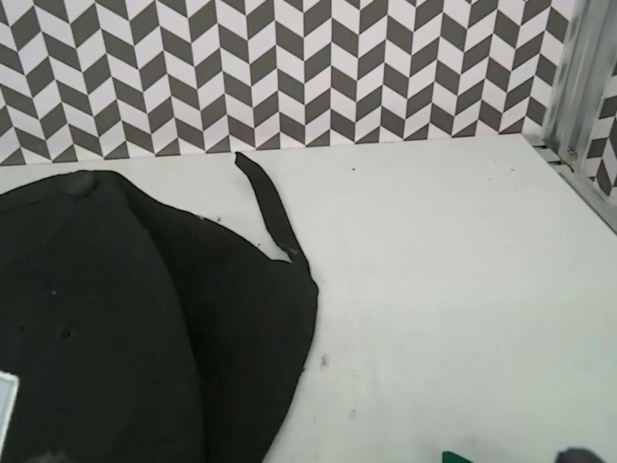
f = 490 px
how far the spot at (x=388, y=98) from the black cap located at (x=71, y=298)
The distance separating the spot at (x=388, y=98) and the black cap located at (x=71, y=298) is roughly 35.0 cm.
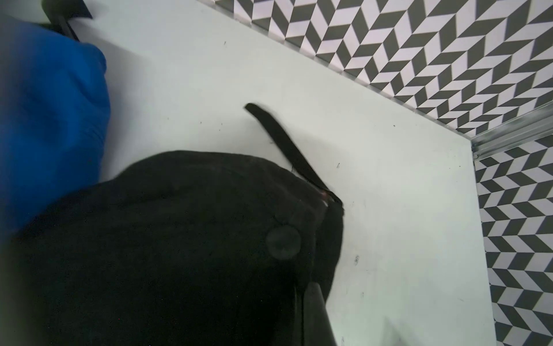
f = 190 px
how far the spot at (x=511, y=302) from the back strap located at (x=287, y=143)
The distance separating the spot at (x=511, y=302) and the back strap located at (x=287, y=143) is roughly 40.4 cm.
